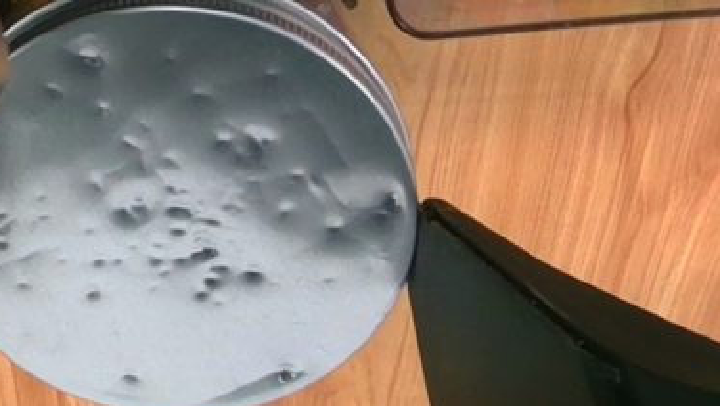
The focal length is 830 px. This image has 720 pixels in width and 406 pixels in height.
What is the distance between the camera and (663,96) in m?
0.259

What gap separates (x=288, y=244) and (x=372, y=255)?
1.4 centimetres

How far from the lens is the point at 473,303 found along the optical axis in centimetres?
12.0

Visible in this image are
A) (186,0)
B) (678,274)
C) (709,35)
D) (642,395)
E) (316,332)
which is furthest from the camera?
(678,274)

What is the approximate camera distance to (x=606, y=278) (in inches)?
11.54

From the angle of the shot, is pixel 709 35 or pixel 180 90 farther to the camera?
pixel 709 35

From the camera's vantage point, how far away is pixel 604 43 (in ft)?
0.804

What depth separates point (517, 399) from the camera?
0.107 meters

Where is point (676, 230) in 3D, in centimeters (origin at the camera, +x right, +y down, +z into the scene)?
(9.6, 0.7, 28.7)

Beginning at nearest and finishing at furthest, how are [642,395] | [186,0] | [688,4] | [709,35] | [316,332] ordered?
1. [642,395]
2. [186,0]
3. [316,332]
4. [688,4]
5. [709,35]

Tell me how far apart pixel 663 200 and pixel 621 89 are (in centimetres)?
4.4

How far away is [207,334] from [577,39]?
0.479 ft

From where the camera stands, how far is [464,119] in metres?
0.252

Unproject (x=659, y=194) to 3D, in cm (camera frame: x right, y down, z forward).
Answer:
(8.9, -0.4, 27.8)

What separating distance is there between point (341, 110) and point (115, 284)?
50 millimetres

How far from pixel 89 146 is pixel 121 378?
0.048m

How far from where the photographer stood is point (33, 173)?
12.8 centimetres

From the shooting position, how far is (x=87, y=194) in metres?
0.132

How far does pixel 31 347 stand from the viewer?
0.145 m

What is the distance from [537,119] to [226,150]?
0.144 m

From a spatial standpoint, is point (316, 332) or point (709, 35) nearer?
point (316, 332)

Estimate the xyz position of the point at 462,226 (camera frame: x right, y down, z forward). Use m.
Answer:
(0.014, 0.003, 0.130)

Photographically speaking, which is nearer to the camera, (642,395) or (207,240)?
(642,395)
